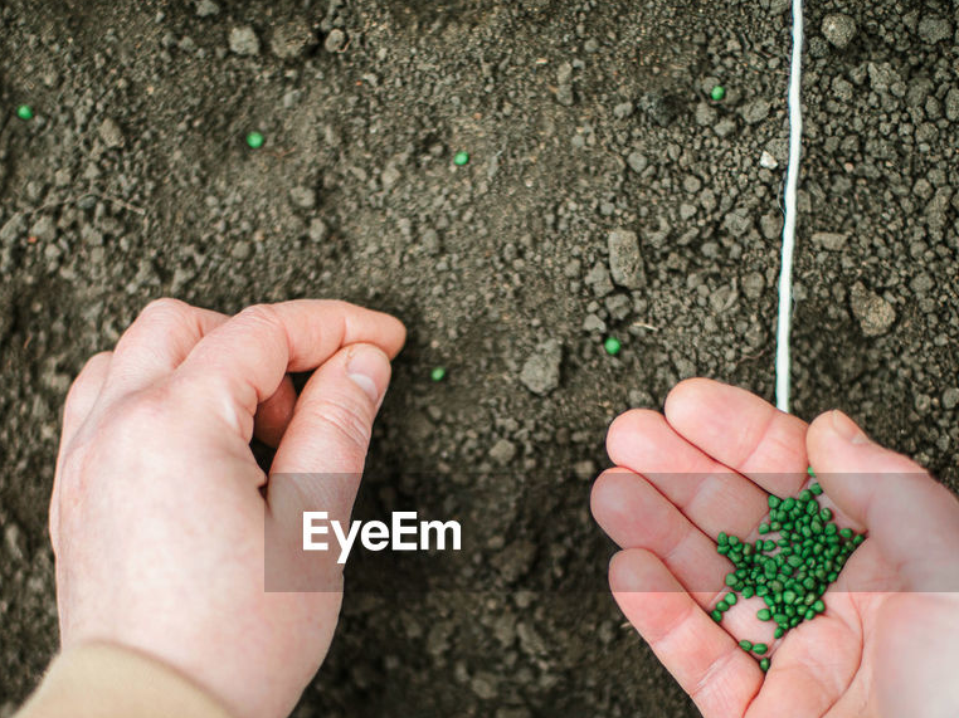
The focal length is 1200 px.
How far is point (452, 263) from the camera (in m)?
0.360
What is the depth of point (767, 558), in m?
0.339
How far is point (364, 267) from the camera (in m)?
0.362
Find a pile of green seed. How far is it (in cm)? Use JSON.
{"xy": [787, 563], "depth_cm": 33.4}
